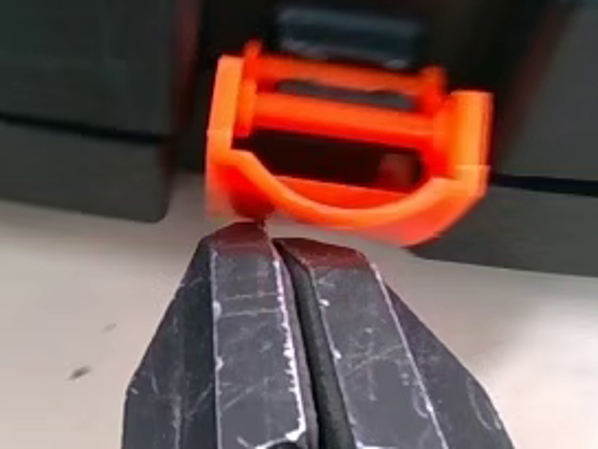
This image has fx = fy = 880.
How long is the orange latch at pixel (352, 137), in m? That's around 0.029 m.
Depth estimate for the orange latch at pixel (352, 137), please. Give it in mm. Roughly 90 mm from the viewpoint.
